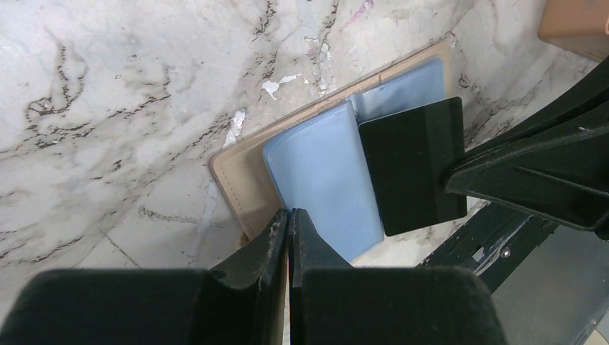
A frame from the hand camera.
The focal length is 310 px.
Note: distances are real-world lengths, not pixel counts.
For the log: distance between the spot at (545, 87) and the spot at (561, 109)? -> I get 15.4 cm.
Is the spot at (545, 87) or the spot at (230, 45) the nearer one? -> The spot at (230, 45) is closer to the camera.
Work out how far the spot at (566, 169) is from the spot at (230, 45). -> I'd say 18.2 cm.
